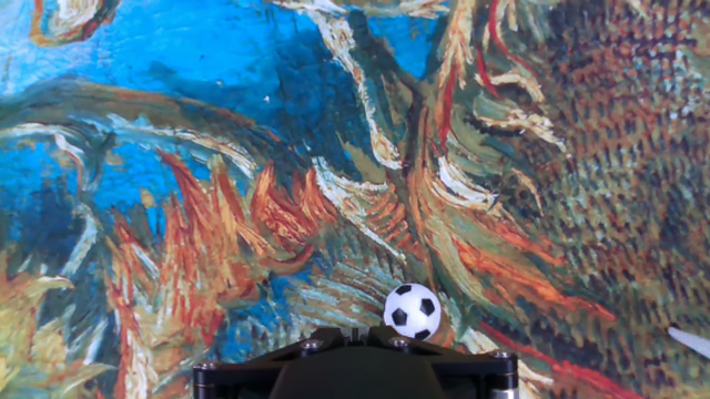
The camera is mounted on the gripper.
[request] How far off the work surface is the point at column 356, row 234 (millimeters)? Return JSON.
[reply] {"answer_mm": 0}
